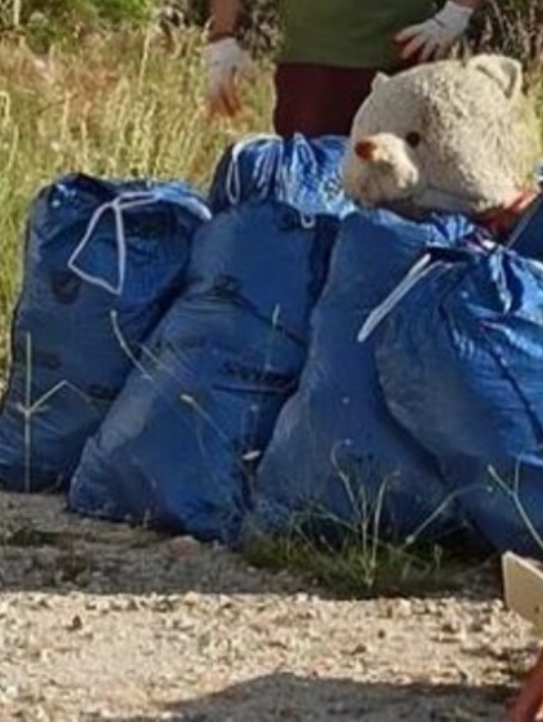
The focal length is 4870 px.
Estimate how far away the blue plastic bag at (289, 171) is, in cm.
1065.6
